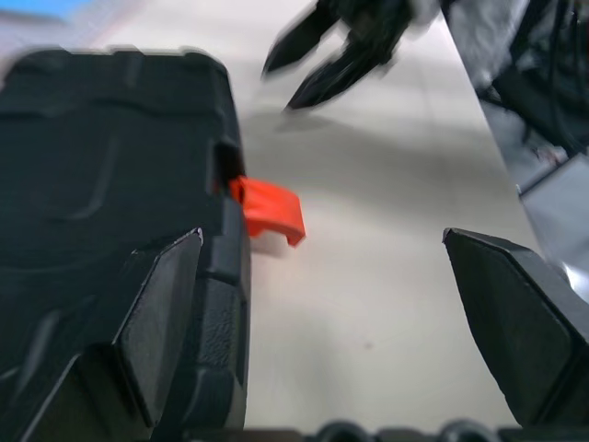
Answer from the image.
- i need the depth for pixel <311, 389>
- 153 mm
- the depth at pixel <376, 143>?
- 278 mm
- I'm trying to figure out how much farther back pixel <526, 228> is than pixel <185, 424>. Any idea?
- 143 mm
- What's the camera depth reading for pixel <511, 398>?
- 74 mm
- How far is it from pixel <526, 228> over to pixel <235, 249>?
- 199 mm
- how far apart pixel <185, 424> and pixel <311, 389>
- 73 mm
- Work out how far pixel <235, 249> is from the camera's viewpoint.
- 141 mm
